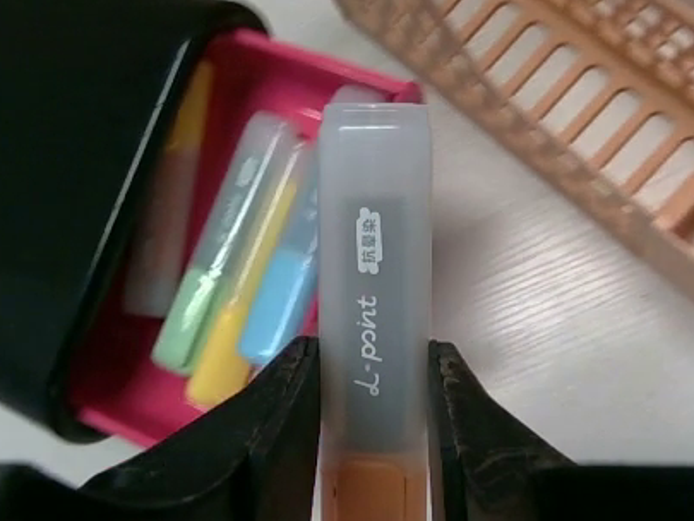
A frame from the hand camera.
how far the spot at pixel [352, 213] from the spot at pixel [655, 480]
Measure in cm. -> 10.5
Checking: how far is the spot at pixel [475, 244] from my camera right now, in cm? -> 39.7
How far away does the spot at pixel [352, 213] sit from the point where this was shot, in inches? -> 5.3
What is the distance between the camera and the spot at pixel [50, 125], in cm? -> 28.2
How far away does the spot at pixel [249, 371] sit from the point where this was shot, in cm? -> 27.1
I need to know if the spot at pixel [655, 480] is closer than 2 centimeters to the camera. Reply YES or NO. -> NO.
